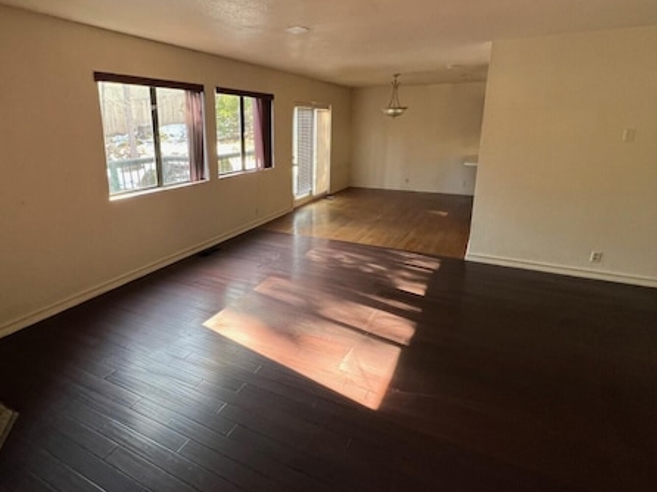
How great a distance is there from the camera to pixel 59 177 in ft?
9.42

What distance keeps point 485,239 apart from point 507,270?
41 centimetres

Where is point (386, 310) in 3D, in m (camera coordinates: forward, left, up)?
(3.41, -0.47, -0.54)

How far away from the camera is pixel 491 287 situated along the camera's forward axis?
3.99 metres

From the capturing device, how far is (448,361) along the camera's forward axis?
8.99 ft

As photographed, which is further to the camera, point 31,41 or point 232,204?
point 232,204

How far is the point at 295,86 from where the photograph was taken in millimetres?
6415

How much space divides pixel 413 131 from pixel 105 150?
7.07 meters

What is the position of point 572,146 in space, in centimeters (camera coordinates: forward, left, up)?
(407, -241, 102)

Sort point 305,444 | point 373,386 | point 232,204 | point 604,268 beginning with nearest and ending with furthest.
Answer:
point 305,444 < point 373,386 < point 604,268 < point 232,204

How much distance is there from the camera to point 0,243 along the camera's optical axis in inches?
99.7

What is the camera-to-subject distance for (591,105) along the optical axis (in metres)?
3.92

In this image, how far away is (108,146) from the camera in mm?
3361

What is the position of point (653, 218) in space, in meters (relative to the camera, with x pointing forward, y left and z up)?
(4.05, -3.08, 0.29)

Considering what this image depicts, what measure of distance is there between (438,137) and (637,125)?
16.3 ft

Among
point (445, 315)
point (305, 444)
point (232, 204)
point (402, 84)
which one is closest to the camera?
point (305, 444)

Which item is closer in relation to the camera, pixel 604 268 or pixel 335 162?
pixel 604 268

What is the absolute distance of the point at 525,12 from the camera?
299 centimetres

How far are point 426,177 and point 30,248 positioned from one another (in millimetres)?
7898

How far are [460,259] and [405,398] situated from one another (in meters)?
2.69

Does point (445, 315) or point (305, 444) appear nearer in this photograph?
point (305, 444)

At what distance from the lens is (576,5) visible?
9.34 ft

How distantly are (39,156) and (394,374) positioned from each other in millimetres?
3097
